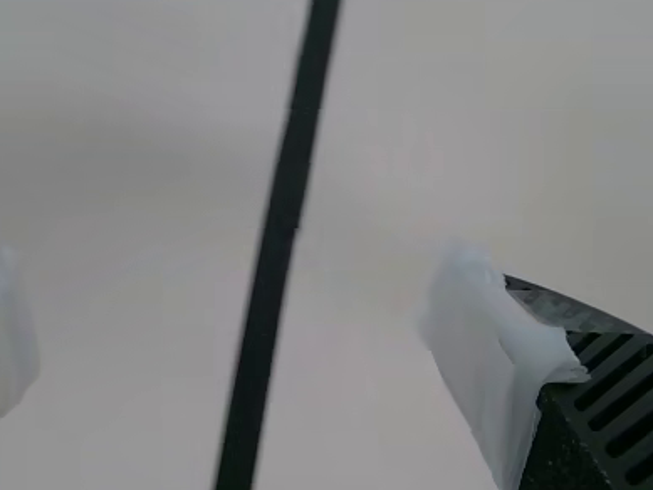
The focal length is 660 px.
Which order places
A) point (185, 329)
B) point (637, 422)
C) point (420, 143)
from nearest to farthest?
point (637, 422) < point (185, 329) < point (420, 143)

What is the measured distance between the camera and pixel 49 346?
30.3 cm

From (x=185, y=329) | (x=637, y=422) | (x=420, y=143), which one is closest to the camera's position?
(x=637, y=422)

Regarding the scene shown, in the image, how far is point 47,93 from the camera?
350mm

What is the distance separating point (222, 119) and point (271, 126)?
0.088ft

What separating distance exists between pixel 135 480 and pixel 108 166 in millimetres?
160

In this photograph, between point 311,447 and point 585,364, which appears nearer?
point 585,364

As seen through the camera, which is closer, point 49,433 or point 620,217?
point 49,433

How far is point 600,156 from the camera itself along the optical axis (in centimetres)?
39.9

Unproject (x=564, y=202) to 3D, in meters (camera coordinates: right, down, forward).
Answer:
(0.133, -0.023, 0.384)

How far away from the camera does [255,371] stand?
317 millimetres

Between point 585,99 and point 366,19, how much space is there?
13.9 centimetres

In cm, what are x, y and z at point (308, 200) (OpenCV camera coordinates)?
(-1.0, -2.3, 35.5)

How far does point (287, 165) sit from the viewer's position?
36.0cm

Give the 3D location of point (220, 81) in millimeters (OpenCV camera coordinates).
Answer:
(-59, -91, 371)

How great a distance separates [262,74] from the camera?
37.8 cm

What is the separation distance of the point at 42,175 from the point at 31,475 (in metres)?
0.150

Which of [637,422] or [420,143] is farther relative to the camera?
[420,143]

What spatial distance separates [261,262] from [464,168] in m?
0.128

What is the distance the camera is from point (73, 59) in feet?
1.181

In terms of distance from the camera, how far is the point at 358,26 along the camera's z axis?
0.402m

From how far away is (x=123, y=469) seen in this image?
0.949 ft
